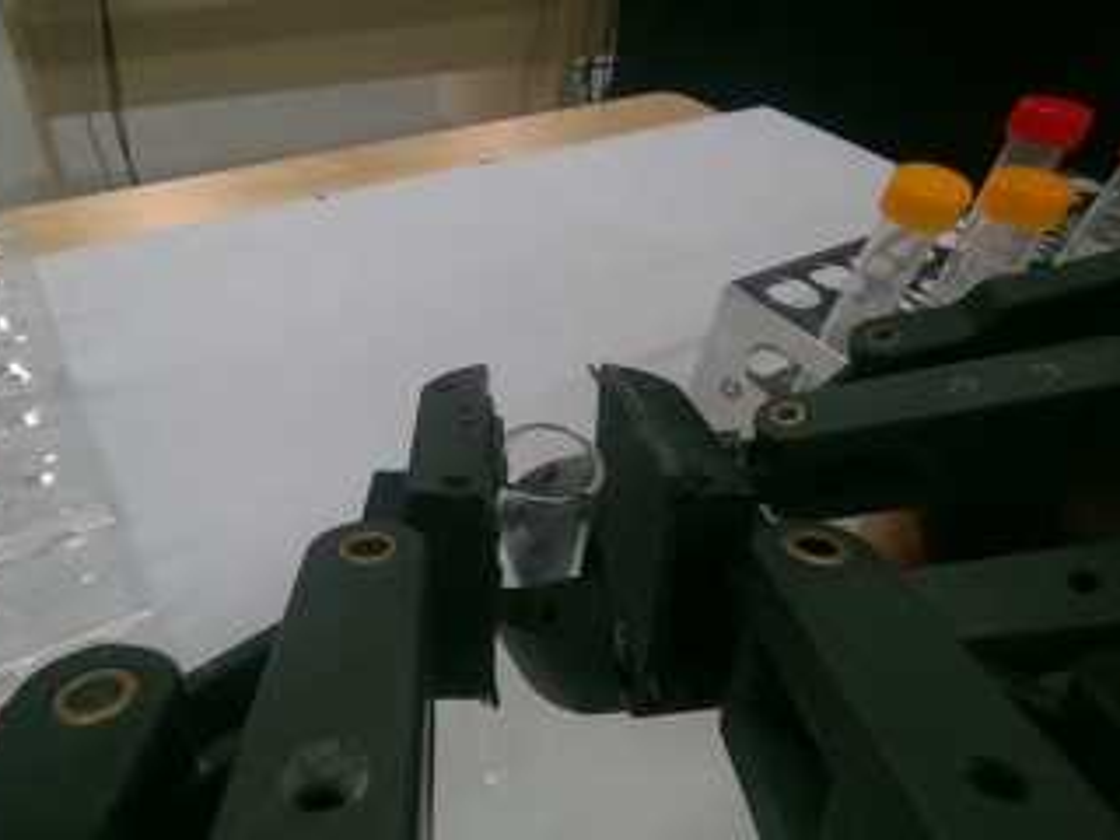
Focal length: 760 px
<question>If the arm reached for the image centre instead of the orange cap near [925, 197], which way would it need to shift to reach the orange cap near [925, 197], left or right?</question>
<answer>Right.</answer>
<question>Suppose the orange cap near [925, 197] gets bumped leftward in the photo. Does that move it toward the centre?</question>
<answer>Yes.</answer>
